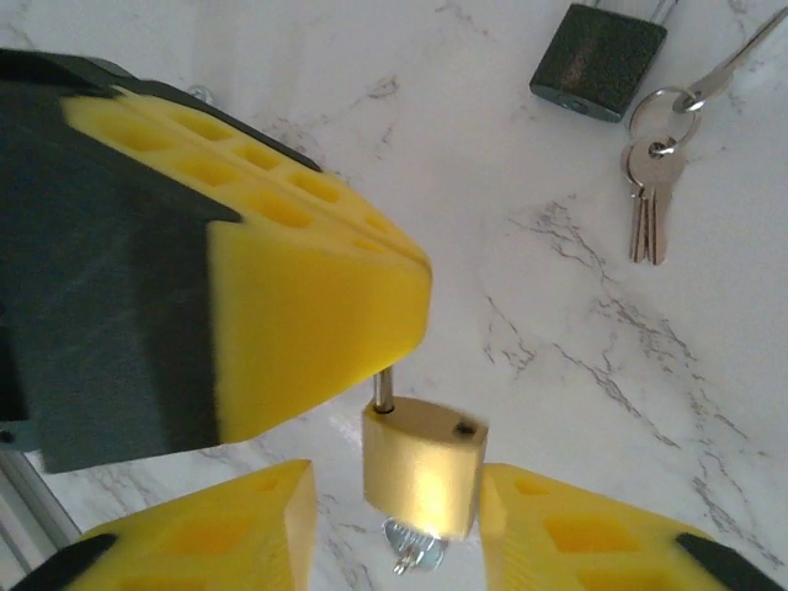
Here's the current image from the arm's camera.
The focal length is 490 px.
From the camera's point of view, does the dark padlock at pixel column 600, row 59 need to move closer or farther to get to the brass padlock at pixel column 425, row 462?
Closer

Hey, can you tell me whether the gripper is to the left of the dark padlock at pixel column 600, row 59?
Yes

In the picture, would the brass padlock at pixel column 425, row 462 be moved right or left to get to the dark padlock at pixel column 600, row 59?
Right

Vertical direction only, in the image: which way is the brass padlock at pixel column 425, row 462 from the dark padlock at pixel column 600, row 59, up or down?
Down

